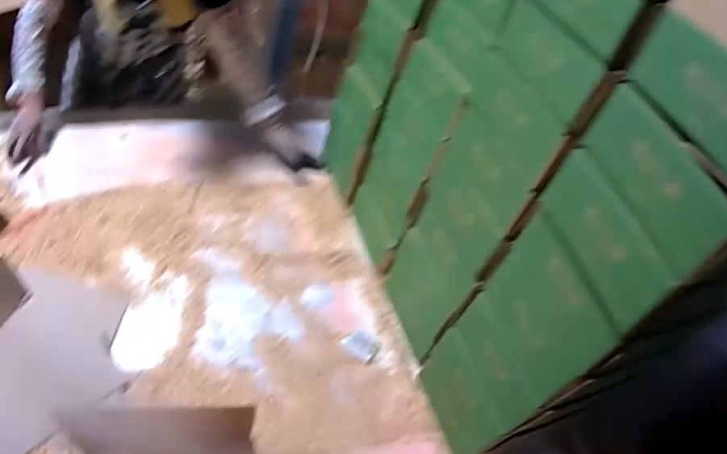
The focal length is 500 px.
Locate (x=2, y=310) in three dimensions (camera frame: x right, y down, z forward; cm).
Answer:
(-58.4, 12.5, 63.6)

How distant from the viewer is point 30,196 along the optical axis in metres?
0.85

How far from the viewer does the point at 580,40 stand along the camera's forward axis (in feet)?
1.58

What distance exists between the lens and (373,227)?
38.50 inches

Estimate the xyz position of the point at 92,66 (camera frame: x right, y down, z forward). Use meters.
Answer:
(-0.663, -0.403, 1.040)

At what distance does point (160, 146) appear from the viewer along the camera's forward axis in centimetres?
105.4

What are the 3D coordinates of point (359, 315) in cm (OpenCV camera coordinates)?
(-0.8, 16.1, 89.2)

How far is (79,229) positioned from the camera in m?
0.83

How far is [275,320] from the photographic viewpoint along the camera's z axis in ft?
2.76

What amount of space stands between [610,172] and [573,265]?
111 mm

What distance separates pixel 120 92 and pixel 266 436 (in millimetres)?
901

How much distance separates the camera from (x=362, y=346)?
2.788 feet

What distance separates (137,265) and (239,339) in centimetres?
23.4

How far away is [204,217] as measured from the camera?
94.9 cm

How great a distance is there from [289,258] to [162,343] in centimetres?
30.5

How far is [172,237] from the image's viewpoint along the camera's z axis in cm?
89.2
